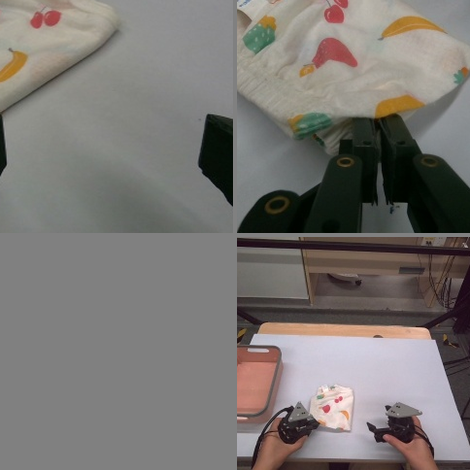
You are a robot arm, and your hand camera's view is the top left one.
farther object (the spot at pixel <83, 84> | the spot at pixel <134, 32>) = the spot at pixel <134, 32>
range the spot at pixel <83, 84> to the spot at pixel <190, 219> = 10.6 centimeters
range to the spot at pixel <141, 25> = 21.8 centimeters
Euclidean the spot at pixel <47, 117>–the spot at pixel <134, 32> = 11.1 centimeters
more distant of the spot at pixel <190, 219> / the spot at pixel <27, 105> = the spot at pixel <27, 105>
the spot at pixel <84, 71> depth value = 18.1 centimeters
